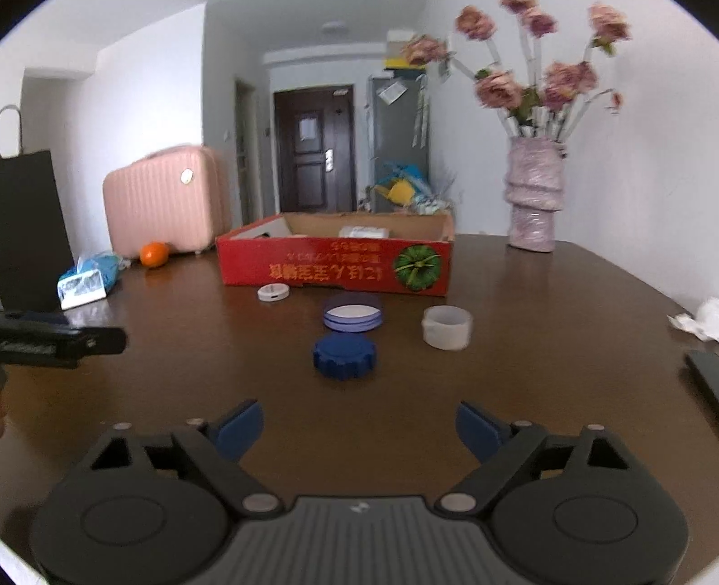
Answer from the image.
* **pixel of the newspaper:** No newspaper visible.
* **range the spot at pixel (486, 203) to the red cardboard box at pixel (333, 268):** 1.38 m.
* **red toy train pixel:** Not in this picture.
